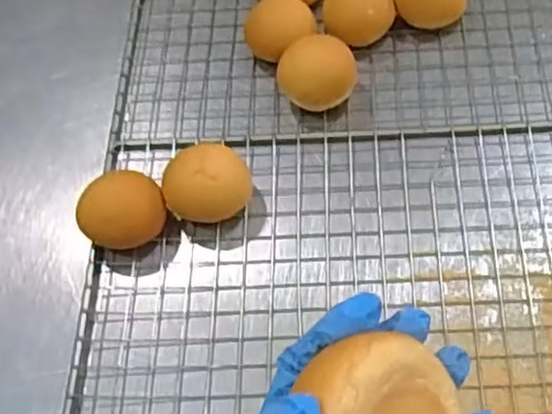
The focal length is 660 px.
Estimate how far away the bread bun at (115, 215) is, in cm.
61.2
